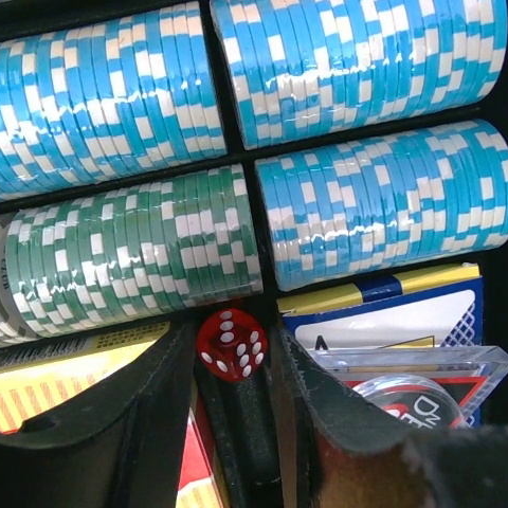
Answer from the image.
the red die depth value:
14.8 cm.
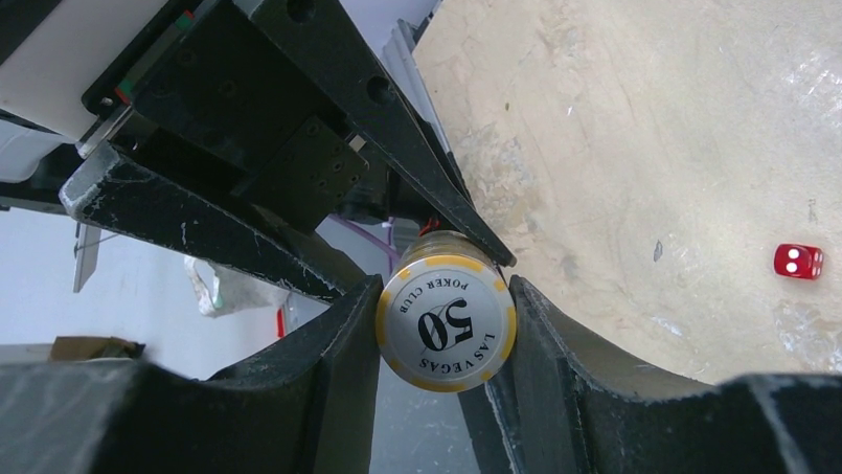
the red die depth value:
23.6 cm.
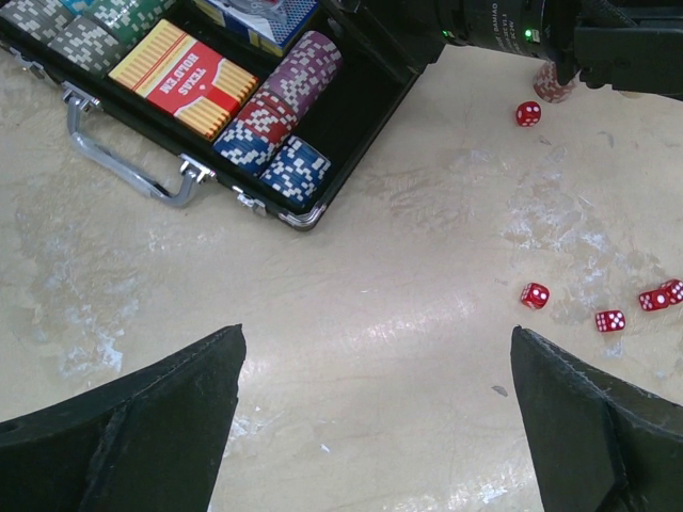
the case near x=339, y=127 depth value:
39.5 cm.
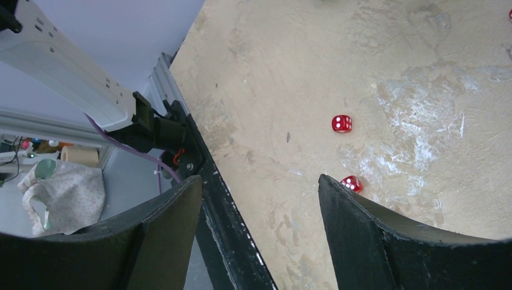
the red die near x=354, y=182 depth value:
27.7 cm.
